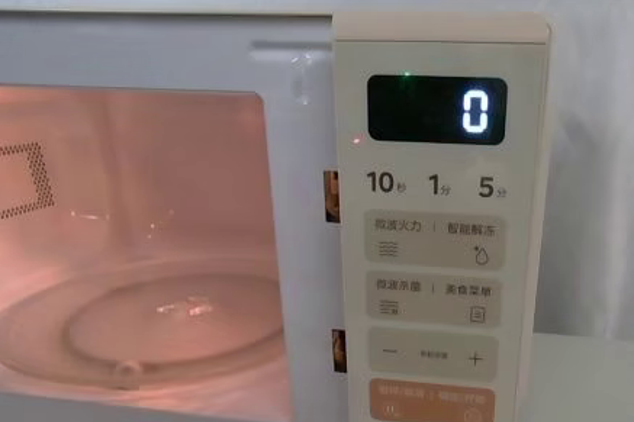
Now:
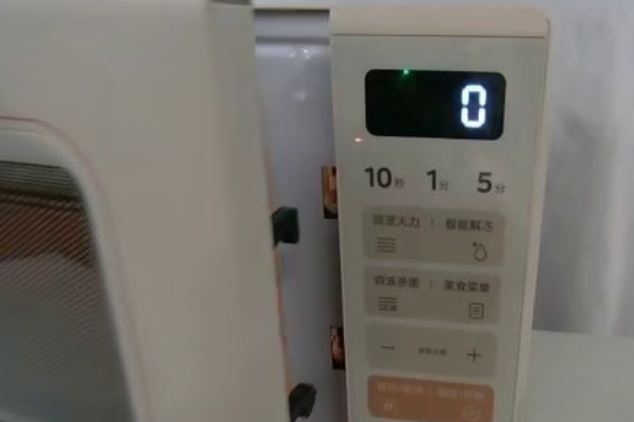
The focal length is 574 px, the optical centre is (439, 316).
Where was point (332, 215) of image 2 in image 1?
[334, 219]
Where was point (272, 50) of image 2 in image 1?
[274, 55]
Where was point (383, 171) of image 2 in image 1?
[385, 176]
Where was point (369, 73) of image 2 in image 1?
[371, 78]
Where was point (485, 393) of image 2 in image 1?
[486, 396]
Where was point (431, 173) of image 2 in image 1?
[433, 177]
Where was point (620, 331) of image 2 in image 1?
[620, 333]
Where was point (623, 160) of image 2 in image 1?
[623, 163]
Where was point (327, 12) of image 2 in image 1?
[329, 18]
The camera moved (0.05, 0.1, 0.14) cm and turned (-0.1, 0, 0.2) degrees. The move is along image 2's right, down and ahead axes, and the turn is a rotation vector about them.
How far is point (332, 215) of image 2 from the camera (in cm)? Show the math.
Match in image 1: (334, 219)
Lens distortion: small
Corrected for the turn = (334, 219) rotated by (0.1, 0, -0.2) degrees = (334, 218)
Shift in y = 218 - 215 = 3 px, too small to triangulate
Depth by eye ~ 24.0 cm
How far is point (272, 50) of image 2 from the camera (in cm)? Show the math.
Match in image 1: (274, 55)
Lens distortion: small
Corrected for the turn = (274, 55) rotated by (0.1, 0, -0.2) degrees = (273, 54)
Shift in y = 54 - 50 = 4 px, too small to triangulate
Depth by eye ~ 21.4 cm
